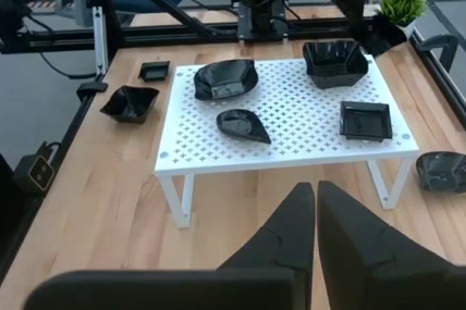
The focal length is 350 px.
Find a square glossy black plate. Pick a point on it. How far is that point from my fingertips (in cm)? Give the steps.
Where the fingertips would meet: at (317, 195), depth ≈ 10.9 cm
Square glossy black plate: at (366, 121), depth ≈ 44.1 cm
Ahead = object depth - fingertip depth = 44.1 - 10.9 = 33.2 cm
Right of the fingertips ≈ 9.3 cm
Down from the fingertips ≈ -3.6 cm
Total distance = √(ahead² + right² + down²) = √(33.2² + 9.3² + (-3.6)²) = 34.7 cm
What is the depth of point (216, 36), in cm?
85.8
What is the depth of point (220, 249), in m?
0.48
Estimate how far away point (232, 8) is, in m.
0.99
